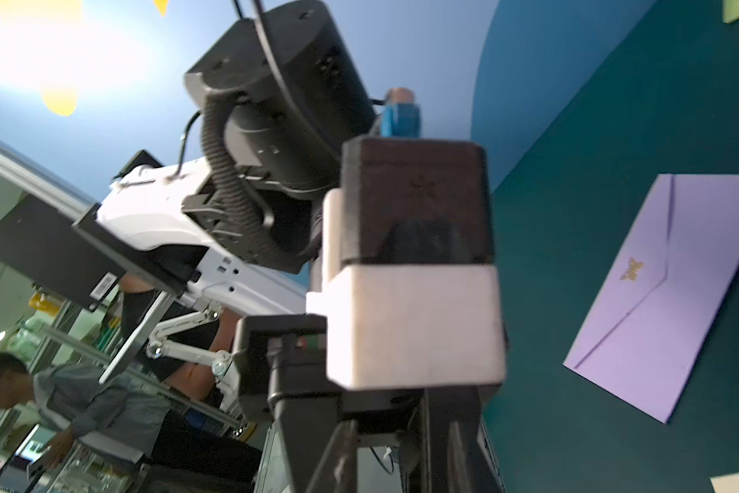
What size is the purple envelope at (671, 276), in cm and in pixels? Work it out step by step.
Physical size ≈ 22.1 cm
Opposite edges: (614, 394), (721, 175)
Size in the image = √((721 − 614)² + (394 − 175)²) = 244 px
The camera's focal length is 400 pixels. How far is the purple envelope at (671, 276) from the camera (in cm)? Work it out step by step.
Depth = focal length × physical size / size in the image = 400 × 22.1 / 244 = 36.2 cm
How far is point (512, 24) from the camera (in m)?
0.644
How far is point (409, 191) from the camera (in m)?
0.085
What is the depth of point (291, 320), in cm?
15.2
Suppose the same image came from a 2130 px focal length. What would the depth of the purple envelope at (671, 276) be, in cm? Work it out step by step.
Depth = focal length × physical size / size in the image = 2130 × 22.1 / 244 = 192.9 cm
